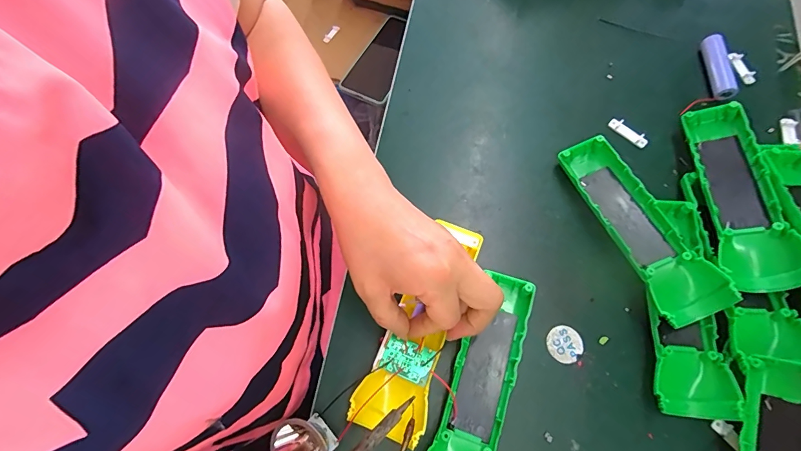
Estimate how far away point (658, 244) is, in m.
0.305
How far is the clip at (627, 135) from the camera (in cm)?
37.6
